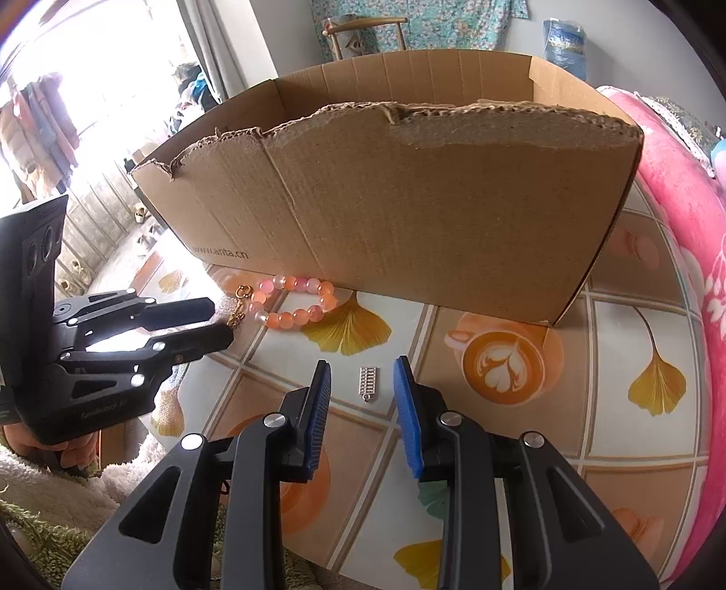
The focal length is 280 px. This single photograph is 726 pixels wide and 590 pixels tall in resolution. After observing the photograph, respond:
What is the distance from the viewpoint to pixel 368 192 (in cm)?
10.4

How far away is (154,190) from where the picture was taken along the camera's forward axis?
0.505ft

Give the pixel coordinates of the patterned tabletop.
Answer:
(635, 327)

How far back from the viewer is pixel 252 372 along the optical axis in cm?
15.5

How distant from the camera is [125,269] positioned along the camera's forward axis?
1301mm

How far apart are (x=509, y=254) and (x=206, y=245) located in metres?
0.21

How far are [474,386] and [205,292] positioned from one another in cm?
21.0

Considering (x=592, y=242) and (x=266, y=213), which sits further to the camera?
(x=266, y=213)

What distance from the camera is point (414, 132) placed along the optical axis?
7.5 centimetres

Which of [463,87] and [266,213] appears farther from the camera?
[463,87]

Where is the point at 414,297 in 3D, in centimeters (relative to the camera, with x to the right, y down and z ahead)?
(3.1, -0.1, 15.6)

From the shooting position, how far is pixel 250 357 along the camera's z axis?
16.2cm

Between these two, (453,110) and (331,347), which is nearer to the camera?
(453,110)

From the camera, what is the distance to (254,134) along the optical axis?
9.3 cm

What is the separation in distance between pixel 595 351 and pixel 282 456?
0.16 m

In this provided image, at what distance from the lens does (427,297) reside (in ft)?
0.50

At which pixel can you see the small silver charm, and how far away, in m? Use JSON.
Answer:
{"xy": [368, 383], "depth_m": 0.137}

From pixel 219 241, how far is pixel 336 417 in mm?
147

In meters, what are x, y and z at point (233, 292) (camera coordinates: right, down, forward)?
(-0.099, -0.006, 0.201)
